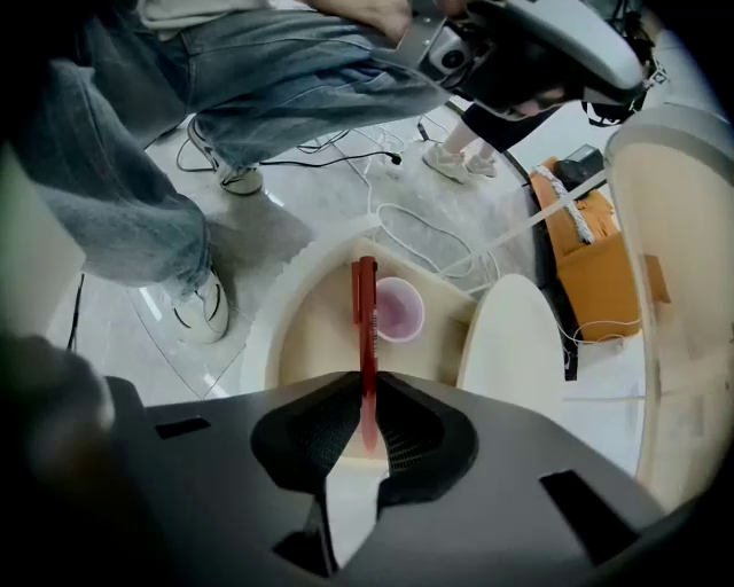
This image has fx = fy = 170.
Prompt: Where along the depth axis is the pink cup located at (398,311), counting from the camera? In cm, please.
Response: About 22.9 centimetres.

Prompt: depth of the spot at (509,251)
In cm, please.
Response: About 69.6 centimetres.

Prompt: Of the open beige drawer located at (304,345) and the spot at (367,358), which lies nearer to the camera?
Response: The spot at (367,358).

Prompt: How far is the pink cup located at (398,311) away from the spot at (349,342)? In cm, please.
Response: About 8.2 centimetres.

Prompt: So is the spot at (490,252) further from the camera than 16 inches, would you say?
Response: Yes.

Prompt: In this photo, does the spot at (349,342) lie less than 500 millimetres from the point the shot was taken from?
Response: Yes.

